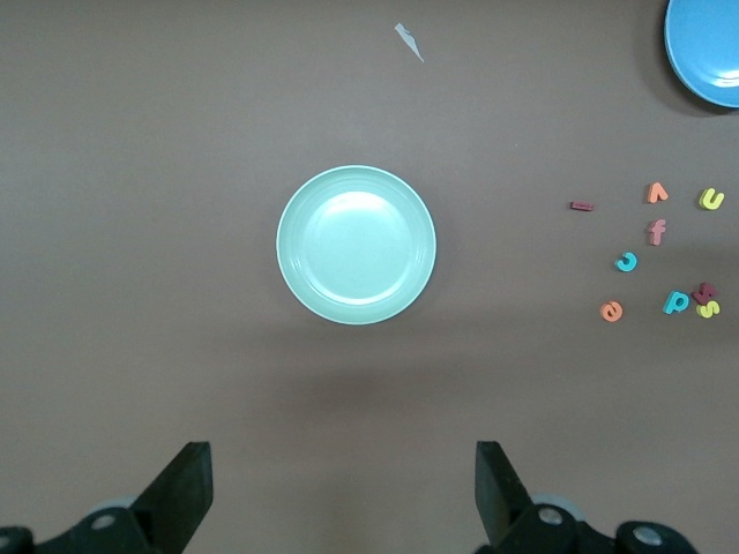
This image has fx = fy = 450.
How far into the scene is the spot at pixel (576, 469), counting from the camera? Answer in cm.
62.2
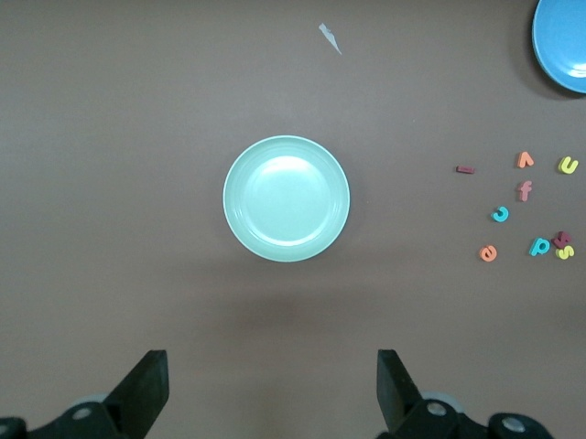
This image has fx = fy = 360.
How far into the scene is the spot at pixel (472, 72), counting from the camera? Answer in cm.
55.4
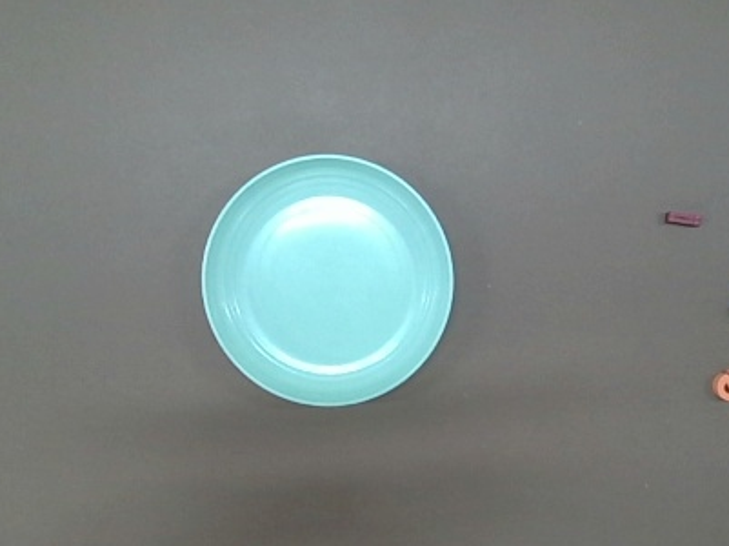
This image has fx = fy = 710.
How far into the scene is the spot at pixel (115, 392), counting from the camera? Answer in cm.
57.9
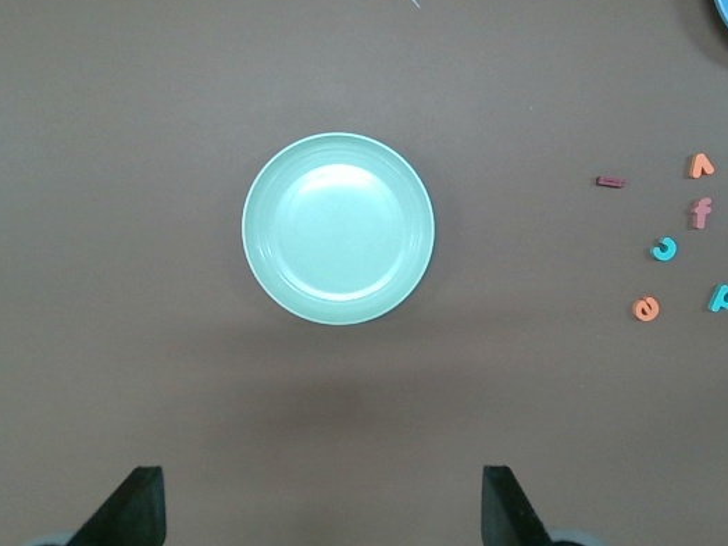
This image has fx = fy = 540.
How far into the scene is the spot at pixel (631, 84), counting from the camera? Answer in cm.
56.2
